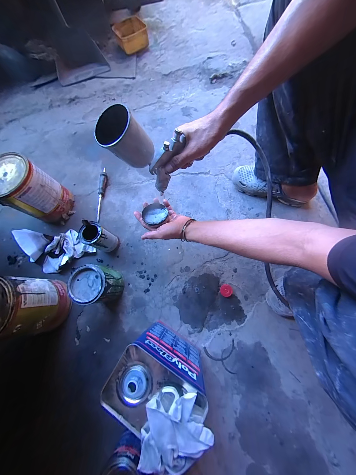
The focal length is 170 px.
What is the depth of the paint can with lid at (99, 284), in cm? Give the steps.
Edge pixels: (67, 284), (124, 284)
True span ≈ 17.8 cm
Apparent span = 124 − 67 = 57 px
Distance from the camera = focal length × true span ÷ apparent span = 170 × 17.8 ÷ 57 = 53.1 cm
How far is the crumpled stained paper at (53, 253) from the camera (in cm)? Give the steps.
Edge pixels: (21, 249), (96, 250)
True span ≈ 27.4 cm
Apparent span = √((96 − 21)² + (250 − 249)²) = 75 px
Distance from the camera = focal length × true span ÷ apparent span = 170 × 27.4 ÷ 75 = 62.1 cm
